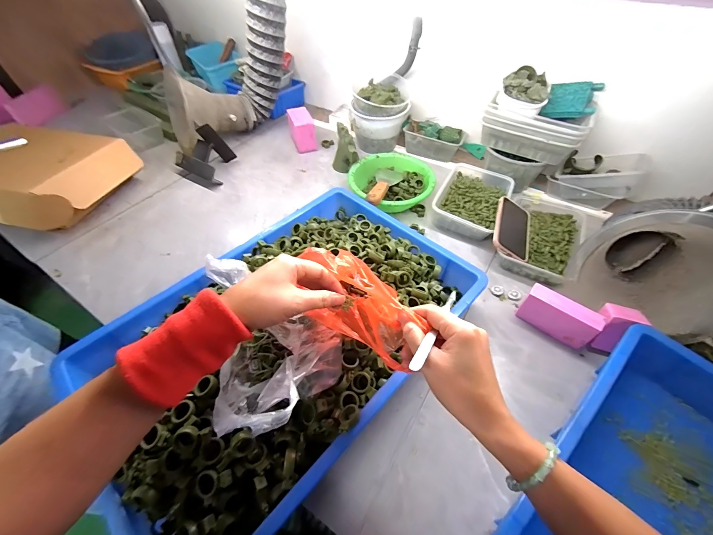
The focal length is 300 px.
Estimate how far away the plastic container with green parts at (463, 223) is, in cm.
71.7
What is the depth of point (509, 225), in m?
0.632
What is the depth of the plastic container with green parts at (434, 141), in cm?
87.0
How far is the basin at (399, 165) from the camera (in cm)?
74.6
